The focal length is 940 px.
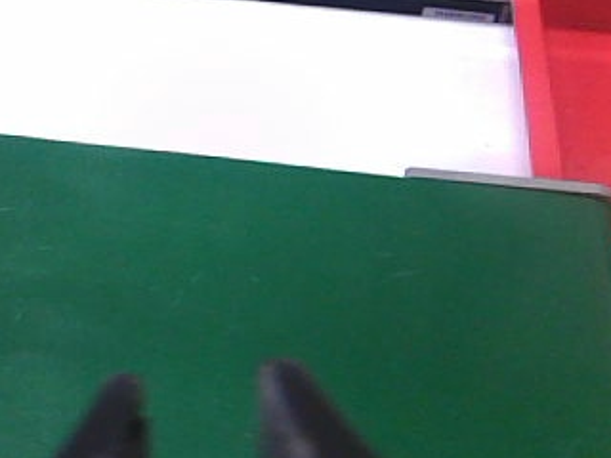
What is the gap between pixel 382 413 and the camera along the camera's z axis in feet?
0.99

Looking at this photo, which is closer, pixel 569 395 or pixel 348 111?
pixel 569 395

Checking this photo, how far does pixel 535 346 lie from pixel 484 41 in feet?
0.78

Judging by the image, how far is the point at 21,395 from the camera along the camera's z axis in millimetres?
291

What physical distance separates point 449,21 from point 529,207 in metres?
0.19

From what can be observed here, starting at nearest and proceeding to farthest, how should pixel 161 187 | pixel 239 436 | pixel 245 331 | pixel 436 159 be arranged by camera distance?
pixel 239 436
pixel 245 331
pixel 161 187
pixel 436 159

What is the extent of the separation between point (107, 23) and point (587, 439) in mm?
320

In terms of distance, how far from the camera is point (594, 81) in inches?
19.67

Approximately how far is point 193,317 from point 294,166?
75mm

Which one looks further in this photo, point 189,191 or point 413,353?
point 189,191

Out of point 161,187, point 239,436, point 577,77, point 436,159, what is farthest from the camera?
point 577,77

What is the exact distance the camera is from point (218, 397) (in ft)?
0.98

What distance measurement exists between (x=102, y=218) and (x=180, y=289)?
0.135ft

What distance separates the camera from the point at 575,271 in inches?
13.47

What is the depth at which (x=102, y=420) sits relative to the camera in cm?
9.8

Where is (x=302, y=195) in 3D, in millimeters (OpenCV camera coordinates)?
(-1, -12, 348)

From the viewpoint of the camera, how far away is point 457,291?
0.33 metres

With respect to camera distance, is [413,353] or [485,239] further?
[485,239]

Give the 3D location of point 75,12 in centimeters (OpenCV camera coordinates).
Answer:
(-12.4, -11.8, 49.7)

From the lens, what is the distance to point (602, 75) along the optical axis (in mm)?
503

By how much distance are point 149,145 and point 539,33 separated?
0.20 meters

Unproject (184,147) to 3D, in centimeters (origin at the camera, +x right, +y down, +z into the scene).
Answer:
(-5.8, -3.9, 44.7)

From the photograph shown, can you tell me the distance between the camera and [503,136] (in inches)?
18.63
